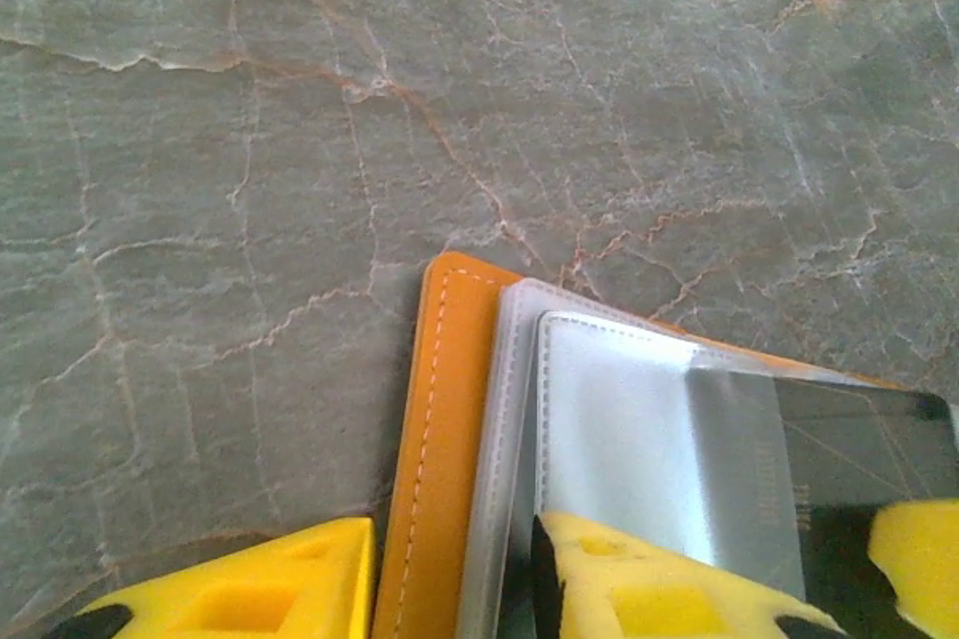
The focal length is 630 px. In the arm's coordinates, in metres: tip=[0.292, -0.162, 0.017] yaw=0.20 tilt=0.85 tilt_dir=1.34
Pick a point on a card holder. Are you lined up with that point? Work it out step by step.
Card holder: pixel (435, 462)
Where the gripper would land if lowered vertically: (429, 548)
Error right in the image ≈ 0.001 m
Error up in the image ≈ 0.014 m
Image right, in the arm's axes = (cos(yaw), sin(yaw)) = (cos(0.20), sin(0.20)) = (0.980, 0.199)
Image up, in the arm's axes = (-sin(yaw), cos(yaw)) = (-0.199, 0.980)
Move = error right × image right + error up × image up = 0.001 × (0.980, 0.199) + 0.014 × (-0.199, 0.980) = (-0.002, 0.014) m
Target = tip + move = (0.292, -0.162) + (-0.002, 0.014) = (0.290, -0.148) m
Length of the move = √((-0.002)² + 0.014²) = 0.014 m
Lined up (within 0.02 m)? 0.014 < 0.02, so yes
